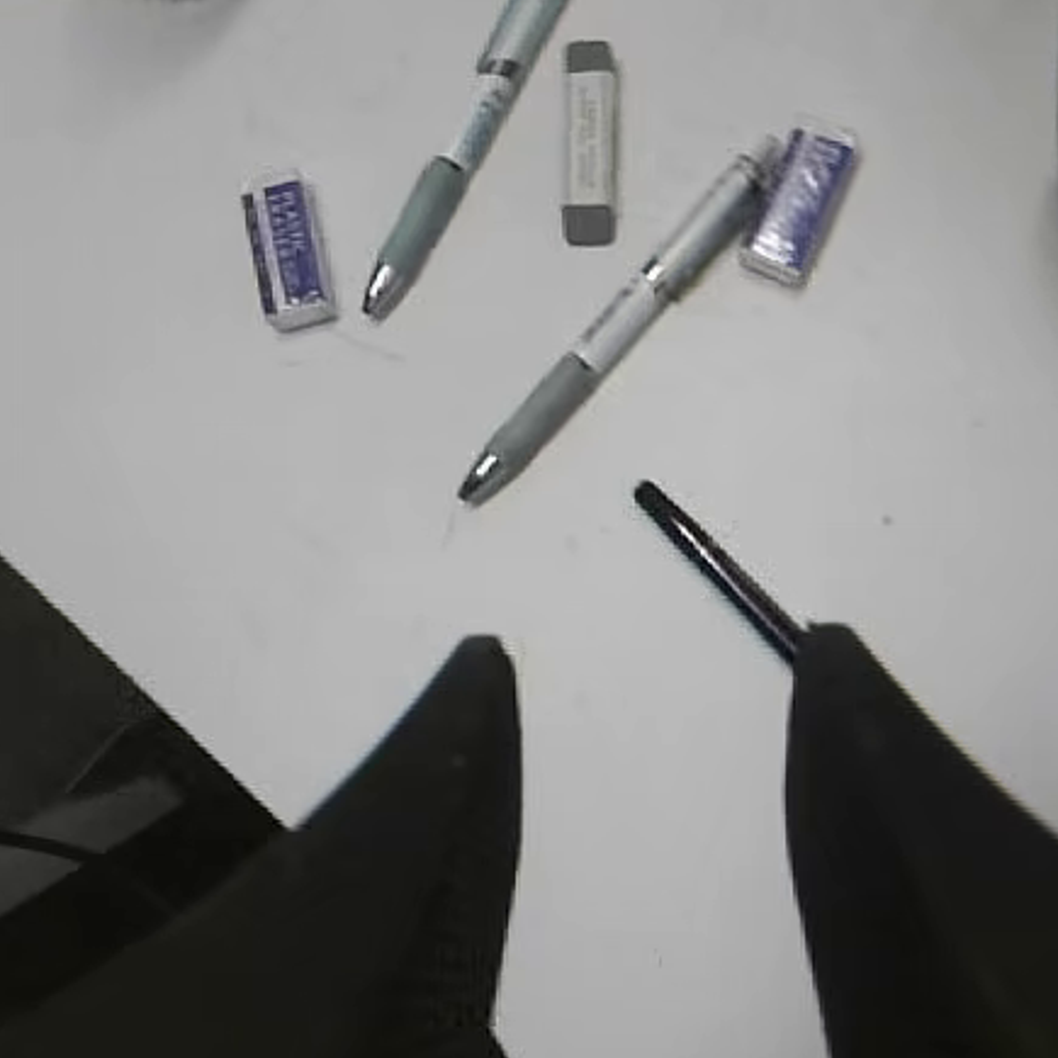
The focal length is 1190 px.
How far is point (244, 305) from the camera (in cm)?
37.5
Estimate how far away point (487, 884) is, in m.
0.105
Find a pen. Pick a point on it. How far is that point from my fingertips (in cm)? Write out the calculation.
Where the fingertips would meet: at (656, 725), depth ≈ 12.1 cm
Pen: at (735, 198), depth ≈ 35.4 cm
Ahead = object depth − fingertip depth = 35.4 − 12.1 = 23.3 cm
Right of the fingertips ≈ 2.1 cm
Down from the fingertips ≈ -10.8 cm
Total distance = √(ahead² + right² + down²) = √(23.3² + 2.1² + (-10.8)²) = 25.8 cm
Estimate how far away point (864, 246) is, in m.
0.354
